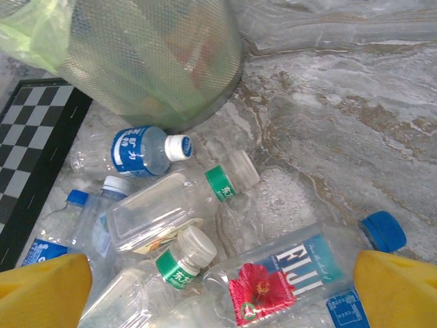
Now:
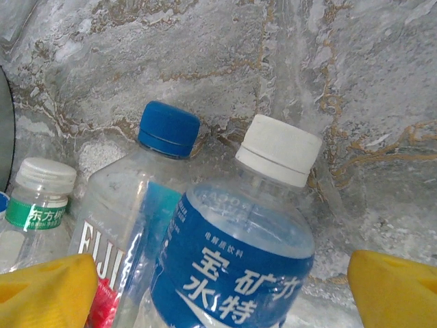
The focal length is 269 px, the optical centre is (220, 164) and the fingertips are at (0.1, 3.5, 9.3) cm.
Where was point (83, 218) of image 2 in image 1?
[301, 241]
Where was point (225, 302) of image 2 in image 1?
out of view
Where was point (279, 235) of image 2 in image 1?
out of view
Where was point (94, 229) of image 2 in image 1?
[307, 254]
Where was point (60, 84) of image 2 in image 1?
[283, 114]
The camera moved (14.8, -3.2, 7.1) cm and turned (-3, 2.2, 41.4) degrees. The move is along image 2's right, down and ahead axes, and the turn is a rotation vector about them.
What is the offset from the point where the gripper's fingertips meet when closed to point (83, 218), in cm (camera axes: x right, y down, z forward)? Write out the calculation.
Match in image 1: (301, 241)
Lens distortion: small
With the camera's turn undone = (301, 241) rotated by (3, -2.2, -41.4) degrees = (315, 159)
Parallax in x = 315 - 83 = 232 px
Pixels from centre = 315 - 220 = 95 px
Depth = (focal length * move right - pixels from centre * move ahead) / parallax = (269 * 14.8 - 95 * 7.1) / 232 = (3981.2 - 674.5) / 232 = 3306.7 / 232 = 14.3 cm
Right of the camera = (x - centre x) * depth / focal length = (83 - 220) * 14.3 / 269 = -7.3 cm
Down from the camera = (y - centre y) * depth / focal length = (218 - 164) * 14.3 / 269 = 2.9 cm
Offset = (right, down, depth) - fingertips = (-7.3, 2.9, 14.3) - (0.1, 3.5, 9.3) = (-7.4, -0.6, 5.0) cm
Between the fingers? no
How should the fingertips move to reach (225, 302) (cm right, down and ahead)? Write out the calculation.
Match in image 1: out of view, so can't triangulate
Depth by eye ≈ 9.0 cm
Right of the camera = (x - centre x) * depth / focal length = (225 - 220) * 9.0 / 269 = 0.2 cm
Down from the camera = (y - centre y) * depth / focal length = (302 - 164) * 9.0 / 269 = 4.6 cm
Offset = (right, down, depth) - fingertips = (0.2, 4.6, 9.0) - (0.1, 3.5, 9.3) = (0.1, 1.1, -0.3) cm
Between the fingers? yes
